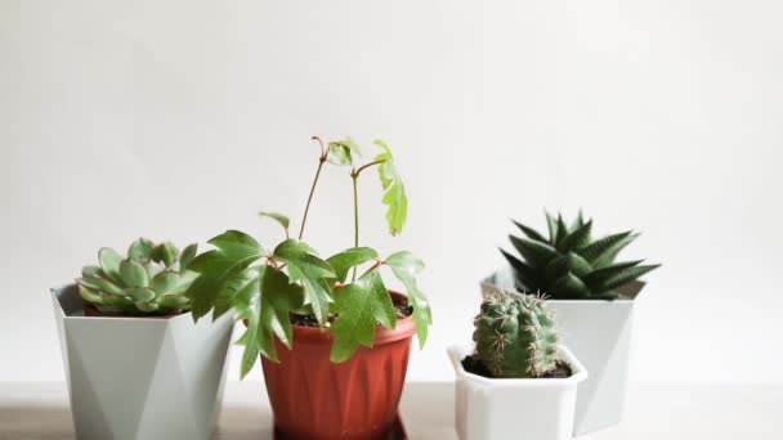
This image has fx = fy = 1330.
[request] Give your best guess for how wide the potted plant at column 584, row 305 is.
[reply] roughly 123 millimeters
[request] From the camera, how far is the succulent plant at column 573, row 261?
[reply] roughly 947 millimeters
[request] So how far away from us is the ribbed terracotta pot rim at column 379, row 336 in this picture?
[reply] roughly 850 millimeters
